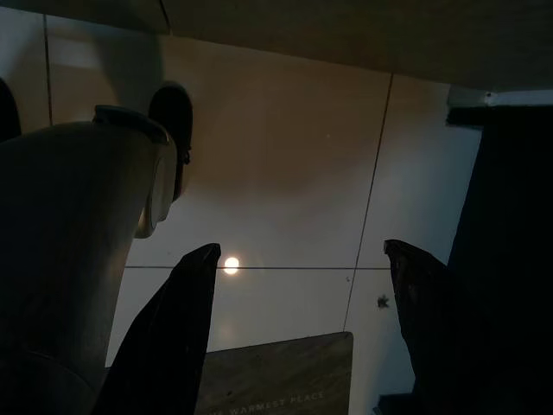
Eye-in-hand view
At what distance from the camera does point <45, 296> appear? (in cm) 9.1 cm
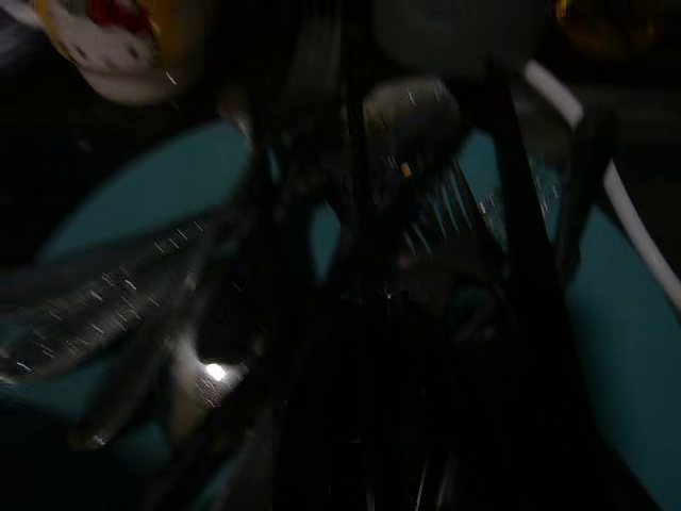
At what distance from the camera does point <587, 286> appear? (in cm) 15.4 cm
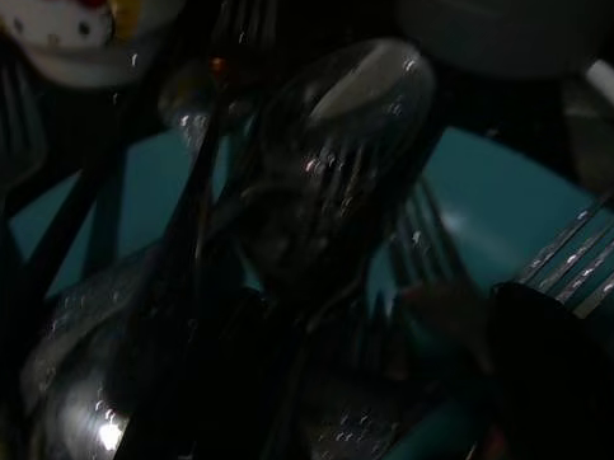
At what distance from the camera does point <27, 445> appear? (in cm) 11.2 cm
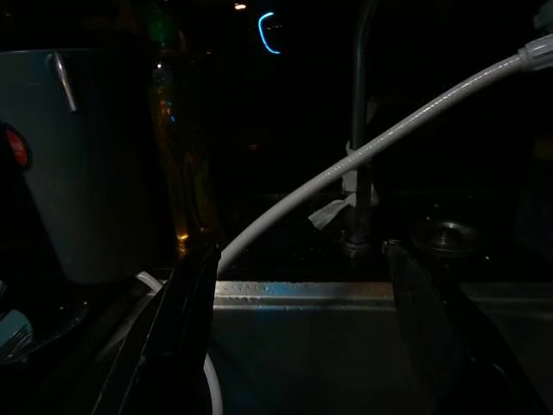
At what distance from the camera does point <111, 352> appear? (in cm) 33.9 cm
